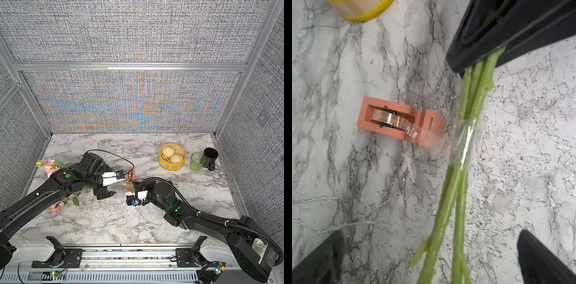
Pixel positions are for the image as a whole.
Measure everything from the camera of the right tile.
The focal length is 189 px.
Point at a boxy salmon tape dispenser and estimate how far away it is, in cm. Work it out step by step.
Position in the image: (366, 116)
Edge pixels: (398, 138), (406, 105)
Apparent size = √((406 - 398)² + (138 - 105)²) = 34 px
Physical size ≈ 4.3 cm
Distance from the camera = focal length × physical size / apparent size = 189 × 4.3 / 34 = 23.9 cm
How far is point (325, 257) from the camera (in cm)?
8.2
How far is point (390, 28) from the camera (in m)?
0.328
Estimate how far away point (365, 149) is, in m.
0.317
